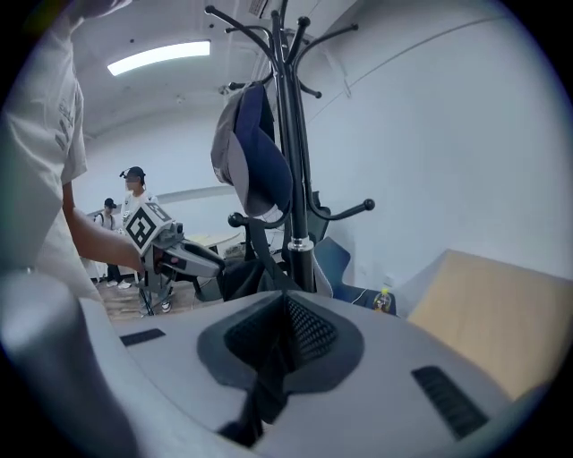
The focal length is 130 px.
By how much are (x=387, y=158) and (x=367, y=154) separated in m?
0.189

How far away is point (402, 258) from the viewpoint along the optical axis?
813 millimetres

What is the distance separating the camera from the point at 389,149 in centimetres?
79.1

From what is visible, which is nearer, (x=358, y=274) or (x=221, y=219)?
(x=358, y=274)

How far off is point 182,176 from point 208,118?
120.1cm

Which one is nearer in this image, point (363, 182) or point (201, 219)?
point (363, 182)

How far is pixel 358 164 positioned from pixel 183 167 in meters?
2.629

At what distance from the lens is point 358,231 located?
1184 mm

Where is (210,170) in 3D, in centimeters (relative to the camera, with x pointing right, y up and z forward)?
(-135.3, 99.1, 211.4)

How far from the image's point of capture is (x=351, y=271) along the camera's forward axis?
1.307 metres

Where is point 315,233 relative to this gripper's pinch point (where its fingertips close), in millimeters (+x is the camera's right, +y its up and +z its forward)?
(267, -18, 1120)

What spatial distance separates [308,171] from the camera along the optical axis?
24.6 centimetres

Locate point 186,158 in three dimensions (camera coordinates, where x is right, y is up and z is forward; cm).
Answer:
(-176.8, 118.8, 191.2)

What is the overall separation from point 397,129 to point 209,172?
260.7cm

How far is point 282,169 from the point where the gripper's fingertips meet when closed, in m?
0.171

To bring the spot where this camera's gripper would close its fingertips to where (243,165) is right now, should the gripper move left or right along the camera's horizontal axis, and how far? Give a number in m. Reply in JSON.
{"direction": "left", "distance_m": 0.065}

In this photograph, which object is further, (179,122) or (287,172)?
(179,122)

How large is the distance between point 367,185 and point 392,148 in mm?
365

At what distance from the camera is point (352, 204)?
1206 mm

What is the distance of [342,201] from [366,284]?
848 millimetres

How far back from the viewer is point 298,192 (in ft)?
0.820

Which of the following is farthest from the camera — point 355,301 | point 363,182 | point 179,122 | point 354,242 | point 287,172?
point 179,122

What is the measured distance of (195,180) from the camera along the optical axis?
2039 millimetres

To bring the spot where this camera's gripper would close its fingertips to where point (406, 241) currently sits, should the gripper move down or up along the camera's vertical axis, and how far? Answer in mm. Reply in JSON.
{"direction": "down", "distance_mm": 53}

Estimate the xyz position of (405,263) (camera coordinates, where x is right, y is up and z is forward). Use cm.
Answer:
(86.6, -27.4, 79.1)

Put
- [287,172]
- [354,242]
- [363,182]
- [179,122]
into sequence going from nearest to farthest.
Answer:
[287,172], [363,182], [354,242], [179,122]

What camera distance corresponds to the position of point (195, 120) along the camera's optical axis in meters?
1.828
